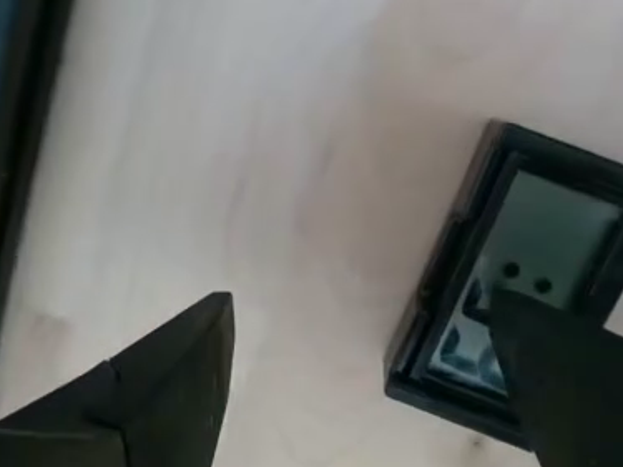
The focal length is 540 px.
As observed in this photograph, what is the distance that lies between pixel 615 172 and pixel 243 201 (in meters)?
0.07

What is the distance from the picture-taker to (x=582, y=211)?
107 mm

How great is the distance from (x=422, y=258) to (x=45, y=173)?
0.09m

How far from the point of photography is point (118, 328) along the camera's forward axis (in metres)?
0.13

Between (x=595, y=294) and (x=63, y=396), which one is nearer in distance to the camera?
(x=63, y=396)

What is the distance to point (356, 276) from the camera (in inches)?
4.76

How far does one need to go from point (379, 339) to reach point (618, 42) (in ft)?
0.26

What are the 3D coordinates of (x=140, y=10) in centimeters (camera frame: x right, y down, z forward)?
(-3.5, -4.6, 10.9)

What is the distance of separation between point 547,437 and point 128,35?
10.9cm

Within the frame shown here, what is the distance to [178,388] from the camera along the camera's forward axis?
7.5 cm

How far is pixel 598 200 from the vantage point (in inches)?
4.17

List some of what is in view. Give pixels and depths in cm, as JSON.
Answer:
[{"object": "black frame rail", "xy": [9, 108], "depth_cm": 10.8}]

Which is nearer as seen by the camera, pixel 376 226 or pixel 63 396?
pixel 63 396

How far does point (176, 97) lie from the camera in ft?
0.37

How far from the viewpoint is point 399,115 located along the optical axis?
0.358 ft

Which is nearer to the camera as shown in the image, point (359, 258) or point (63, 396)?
point (63, 396)

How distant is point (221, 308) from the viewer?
0.318 feet

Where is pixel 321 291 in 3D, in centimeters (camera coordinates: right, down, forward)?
(0.2, 1.3, 12.3)
